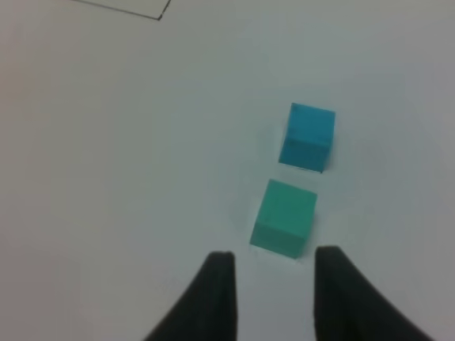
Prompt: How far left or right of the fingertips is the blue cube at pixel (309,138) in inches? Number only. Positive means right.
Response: 1.8

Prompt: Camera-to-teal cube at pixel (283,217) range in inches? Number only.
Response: 14.1

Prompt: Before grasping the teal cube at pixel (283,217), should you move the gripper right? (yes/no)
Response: yes

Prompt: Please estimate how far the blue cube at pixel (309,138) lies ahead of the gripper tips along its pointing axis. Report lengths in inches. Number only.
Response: 11.0

